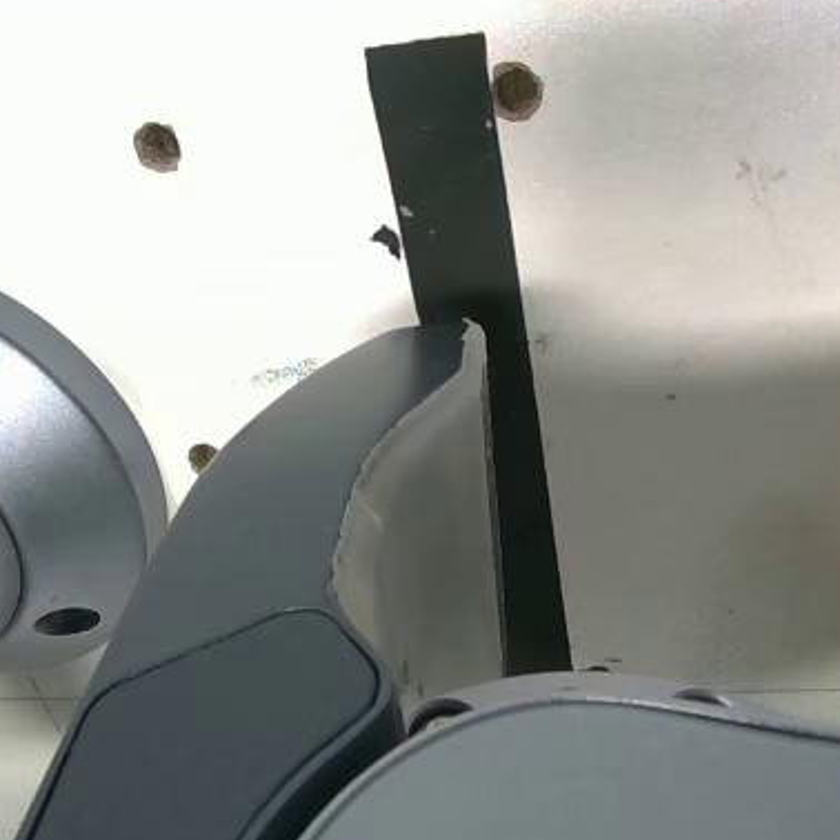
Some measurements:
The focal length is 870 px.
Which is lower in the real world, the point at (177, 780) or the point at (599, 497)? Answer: the point at (599, 497)
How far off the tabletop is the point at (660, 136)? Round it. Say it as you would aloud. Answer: zero centimetres
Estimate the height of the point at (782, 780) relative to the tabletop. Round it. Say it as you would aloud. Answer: eleven centimetres
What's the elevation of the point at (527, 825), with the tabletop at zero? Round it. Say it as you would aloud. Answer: twelve centimetres
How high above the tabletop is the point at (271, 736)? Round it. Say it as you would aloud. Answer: eleven centimetres
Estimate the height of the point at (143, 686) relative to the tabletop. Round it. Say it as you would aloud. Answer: ten centimetres
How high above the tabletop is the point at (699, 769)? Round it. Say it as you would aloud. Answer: eleven centimetres
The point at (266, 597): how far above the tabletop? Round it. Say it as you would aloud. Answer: nine centimetres
